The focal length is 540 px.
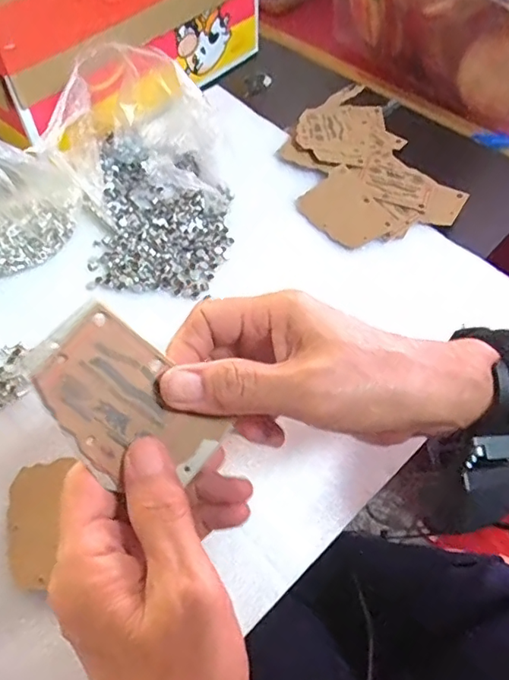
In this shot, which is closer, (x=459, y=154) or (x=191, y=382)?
(x=191, y=382)

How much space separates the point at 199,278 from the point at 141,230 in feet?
0.21

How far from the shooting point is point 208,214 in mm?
437

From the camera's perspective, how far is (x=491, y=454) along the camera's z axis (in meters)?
0.26

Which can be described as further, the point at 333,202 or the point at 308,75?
the point at 308,75

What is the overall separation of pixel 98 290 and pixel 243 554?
21.8 cm

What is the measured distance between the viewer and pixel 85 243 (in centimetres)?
42.4

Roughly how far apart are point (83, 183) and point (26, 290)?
3.56 inches

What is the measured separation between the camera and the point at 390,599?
1.371 feet

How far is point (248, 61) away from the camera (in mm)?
597

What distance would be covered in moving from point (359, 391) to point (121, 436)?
0.10 m

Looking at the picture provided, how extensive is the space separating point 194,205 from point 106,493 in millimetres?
284

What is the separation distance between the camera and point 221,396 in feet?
0.74

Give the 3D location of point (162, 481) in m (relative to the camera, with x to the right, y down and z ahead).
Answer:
(-0.036, 0.055, 0.210)

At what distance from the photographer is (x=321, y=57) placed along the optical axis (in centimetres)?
63.4

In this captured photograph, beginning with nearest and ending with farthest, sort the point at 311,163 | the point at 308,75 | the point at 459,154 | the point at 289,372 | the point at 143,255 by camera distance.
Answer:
1. the point at 289,372
2. the point at 143,255
3. the point at 311,163
4. the point at 459,154
5. the point at 308,75

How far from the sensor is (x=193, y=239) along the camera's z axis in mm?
422

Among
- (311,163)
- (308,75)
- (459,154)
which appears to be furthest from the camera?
(308,75)

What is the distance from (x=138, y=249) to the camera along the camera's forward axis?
0.41 metres

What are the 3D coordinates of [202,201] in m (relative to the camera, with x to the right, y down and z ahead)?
(-0.042, -0.113, 0.438)

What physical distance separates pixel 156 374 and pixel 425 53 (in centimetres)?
54.3

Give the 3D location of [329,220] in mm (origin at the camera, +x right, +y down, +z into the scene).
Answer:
(60, -96, 433)

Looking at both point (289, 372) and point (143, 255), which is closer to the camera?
point (289, 372)
